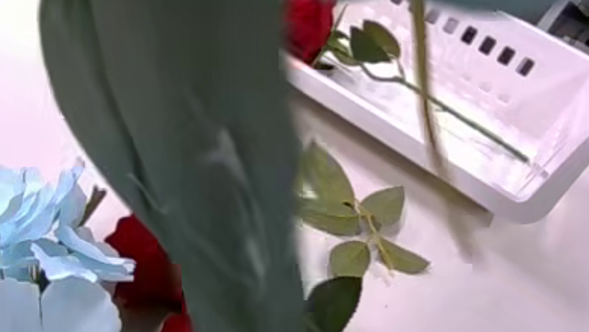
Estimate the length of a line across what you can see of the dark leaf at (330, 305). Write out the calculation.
Actual size ~ 3.1 cm
Edges: (316, 327), (349, 278)
Apparent size = sqrt((349 - 316)**2 + (327 - 278)**2) = 59 px
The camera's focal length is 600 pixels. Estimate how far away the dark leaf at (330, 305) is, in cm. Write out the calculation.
Distance from the camera = focal length * actual size / apparent size = 600 * 3.1 / 59 = 31.5 cm
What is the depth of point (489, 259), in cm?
49.1
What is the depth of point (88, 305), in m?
0.21
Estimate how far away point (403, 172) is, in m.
0.55
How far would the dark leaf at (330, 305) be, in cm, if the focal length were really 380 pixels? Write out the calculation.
Distance from the camera = focal length * actual size / apparent size = 380 * 3.1 / 59 = 20.0 cm
